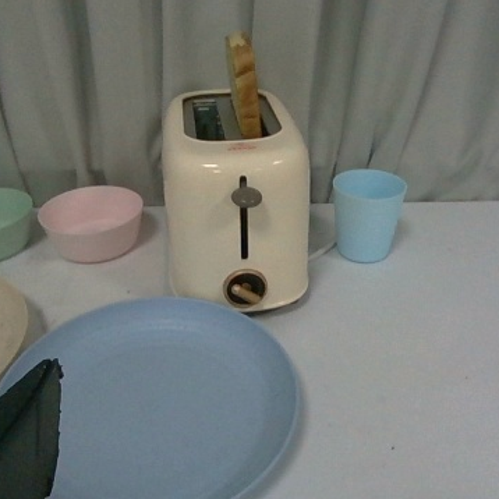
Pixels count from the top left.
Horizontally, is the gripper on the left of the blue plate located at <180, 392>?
No
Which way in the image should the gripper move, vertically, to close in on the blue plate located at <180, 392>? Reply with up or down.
Down
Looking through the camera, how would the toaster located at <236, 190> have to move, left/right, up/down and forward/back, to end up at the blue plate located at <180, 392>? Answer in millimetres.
Left 44 mm / down 160 mm / back 6 mm
